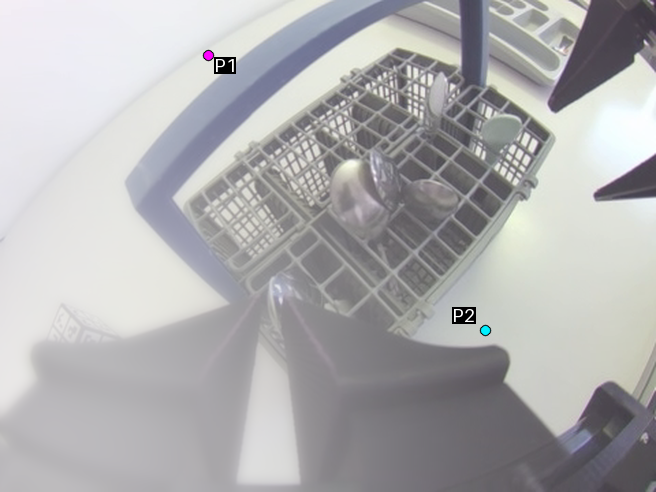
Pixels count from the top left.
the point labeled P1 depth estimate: 501 mm
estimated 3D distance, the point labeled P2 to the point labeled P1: 641 mm
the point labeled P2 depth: 233 mm
